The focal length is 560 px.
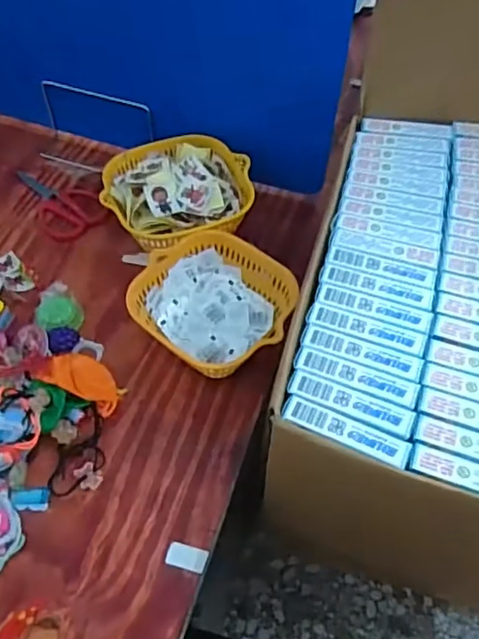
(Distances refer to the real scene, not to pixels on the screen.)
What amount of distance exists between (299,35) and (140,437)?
0.837 m

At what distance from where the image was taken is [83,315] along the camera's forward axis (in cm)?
57.1

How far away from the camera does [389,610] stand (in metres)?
0.977

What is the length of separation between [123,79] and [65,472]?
0.748 m

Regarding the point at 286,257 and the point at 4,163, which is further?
the point at 4,163

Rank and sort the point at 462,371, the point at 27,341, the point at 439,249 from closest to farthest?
1. the point at 462,371
2. the point at 439,249
3. the point at 27,341

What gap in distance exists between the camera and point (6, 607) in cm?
41.5

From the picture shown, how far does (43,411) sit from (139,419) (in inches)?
3.31

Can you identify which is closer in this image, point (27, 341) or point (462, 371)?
point (462, 371)

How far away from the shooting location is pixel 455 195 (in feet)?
1.666

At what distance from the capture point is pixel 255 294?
57.0 cm

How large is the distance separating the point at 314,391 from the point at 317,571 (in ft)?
2.420

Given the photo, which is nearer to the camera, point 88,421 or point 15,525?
point 15,525

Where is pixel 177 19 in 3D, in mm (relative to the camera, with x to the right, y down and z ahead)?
(-108, -522, 983)

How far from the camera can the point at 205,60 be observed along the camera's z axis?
1025 mm

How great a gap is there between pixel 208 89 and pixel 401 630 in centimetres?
103.3

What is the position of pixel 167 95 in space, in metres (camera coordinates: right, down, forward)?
(-0.132, -0.411, 1.032)

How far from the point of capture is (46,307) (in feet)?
1.830

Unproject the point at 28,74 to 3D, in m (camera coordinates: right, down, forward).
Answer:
(-0.337, -0.392, 0.901)

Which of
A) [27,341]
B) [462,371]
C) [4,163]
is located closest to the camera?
[462,371]

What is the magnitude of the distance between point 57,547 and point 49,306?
0.765 ft

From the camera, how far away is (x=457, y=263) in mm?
464

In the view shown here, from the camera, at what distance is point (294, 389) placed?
411 millimetres
